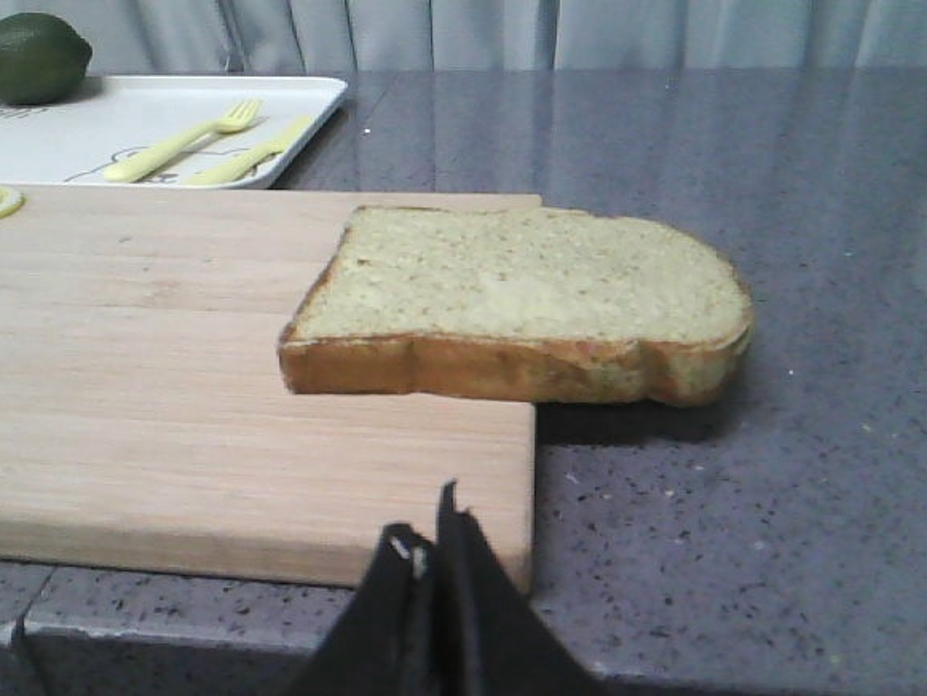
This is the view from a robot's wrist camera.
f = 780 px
**How much lateral travel brings the tool tip in line with the bread at (527, 304)?
(1) 1.2in to the left
(2) 1.2in to the right**
(2) 1.2in to the right

**How far forward of the tool tip is the bread at (527, 304), along the tool axis?
(1) 18.6in
(2) 10.3in
(3) 5.7in**
(3) 5.7in

